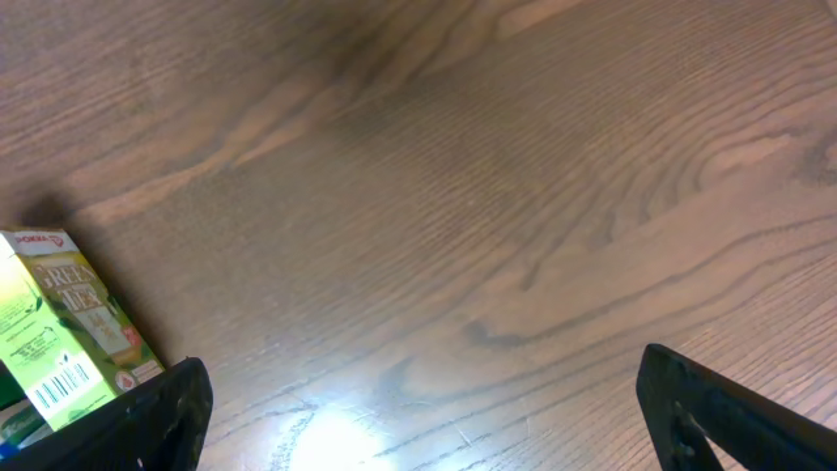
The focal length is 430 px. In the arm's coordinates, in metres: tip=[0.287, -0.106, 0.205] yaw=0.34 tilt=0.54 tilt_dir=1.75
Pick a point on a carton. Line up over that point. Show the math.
Carton: at (76, 355)
Spot straight below the gripper: (386, 312)
Offset right in the image ≈ -0.176 m
Offset up in the image ≈ -0.021 m
Image right, in the arm's axes = (cos(yaw), sin(yaw)) = (cos(0.34), sin(0.34)) = (0.943, 0.333)
Image up, in the arm's axes = (-sin(yaw), cos(yaw)) = (-0.333, 0.943)
Move = offset right × image right + offset up × image up = -0.176 × (0.943, 0.333) + (-0.021) × (-0.333, 0.943) = (-0.159, -0.078) m
Goal = tip + move = (0.287, -0.106) + (-0.159, -0.078) = (0.128, -0.184) m
Distance to move = √((-0.159)² + (-0.078)²) = 0.177 m
Already lined up (within 0.02 m)? 0.177 ≥ 0.02, so no
